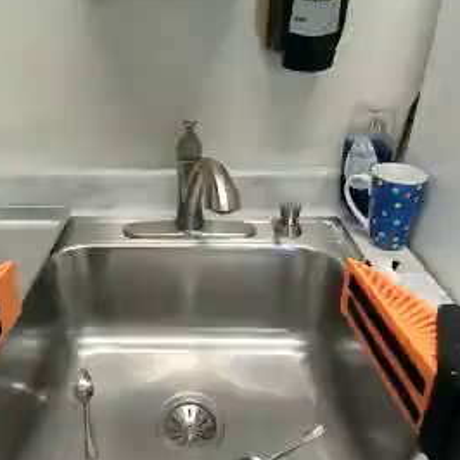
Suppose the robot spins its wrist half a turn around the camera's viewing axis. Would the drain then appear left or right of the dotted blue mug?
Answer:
Right
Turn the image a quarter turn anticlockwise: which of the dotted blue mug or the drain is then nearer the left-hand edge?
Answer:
The dotted blue mug
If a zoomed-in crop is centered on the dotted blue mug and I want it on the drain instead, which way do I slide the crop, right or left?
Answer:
Left
